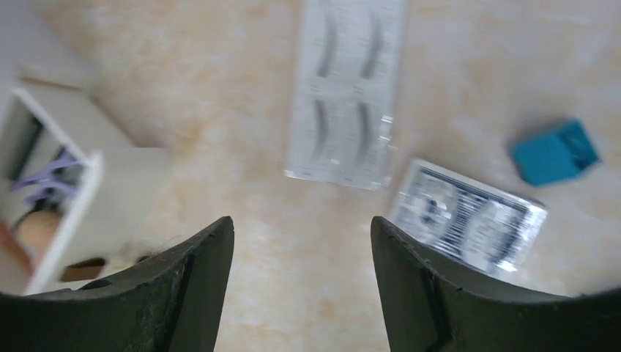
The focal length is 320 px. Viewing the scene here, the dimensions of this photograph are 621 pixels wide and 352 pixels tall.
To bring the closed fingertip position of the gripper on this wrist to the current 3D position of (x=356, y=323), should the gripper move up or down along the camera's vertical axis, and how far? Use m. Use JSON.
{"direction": "down", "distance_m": 0.104}

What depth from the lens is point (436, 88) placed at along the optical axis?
9.24 inches

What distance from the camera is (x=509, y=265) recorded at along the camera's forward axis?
0.213 metres

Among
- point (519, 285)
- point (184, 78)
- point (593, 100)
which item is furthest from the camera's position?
point (184, 78)

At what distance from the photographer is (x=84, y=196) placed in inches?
10.02

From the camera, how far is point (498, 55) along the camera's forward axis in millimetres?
220

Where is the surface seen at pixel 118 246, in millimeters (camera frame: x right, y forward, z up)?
(-204, 332, -72)

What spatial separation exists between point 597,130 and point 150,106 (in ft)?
1.221

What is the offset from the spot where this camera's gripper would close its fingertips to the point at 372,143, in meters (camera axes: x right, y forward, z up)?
(0.053, 0.103, 0.048)

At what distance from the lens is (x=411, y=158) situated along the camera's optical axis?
0.802ft

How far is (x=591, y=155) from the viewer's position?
0.197 metres

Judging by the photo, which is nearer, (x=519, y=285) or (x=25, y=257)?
(x=519, y=285)

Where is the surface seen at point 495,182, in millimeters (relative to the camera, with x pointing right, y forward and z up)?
(134, 228, -4)

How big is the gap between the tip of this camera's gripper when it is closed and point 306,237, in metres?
0.133

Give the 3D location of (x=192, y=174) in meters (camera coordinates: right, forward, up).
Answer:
(-0.117, 0.311, 0.004)

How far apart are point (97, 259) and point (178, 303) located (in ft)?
0.981

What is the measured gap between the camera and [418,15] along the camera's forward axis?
9.21 inches

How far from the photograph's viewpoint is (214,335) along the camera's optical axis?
4.65 inches

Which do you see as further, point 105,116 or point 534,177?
point 105,116

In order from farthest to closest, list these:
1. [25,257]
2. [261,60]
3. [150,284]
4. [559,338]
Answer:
[25,257], [261,60], [150,284], [559,338]

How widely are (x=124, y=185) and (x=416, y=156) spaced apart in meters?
0.249

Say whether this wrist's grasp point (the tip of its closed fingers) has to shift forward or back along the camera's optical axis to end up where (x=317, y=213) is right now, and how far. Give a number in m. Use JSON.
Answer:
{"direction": "forward", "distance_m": 0.124}

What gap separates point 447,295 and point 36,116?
44.7cm

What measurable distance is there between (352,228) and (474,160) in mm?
106

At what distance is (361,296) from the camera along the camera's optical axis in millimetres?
267

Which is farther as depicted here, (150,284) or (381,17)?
(381,17)

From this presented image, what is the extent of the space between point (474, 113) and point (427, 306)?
0.189m
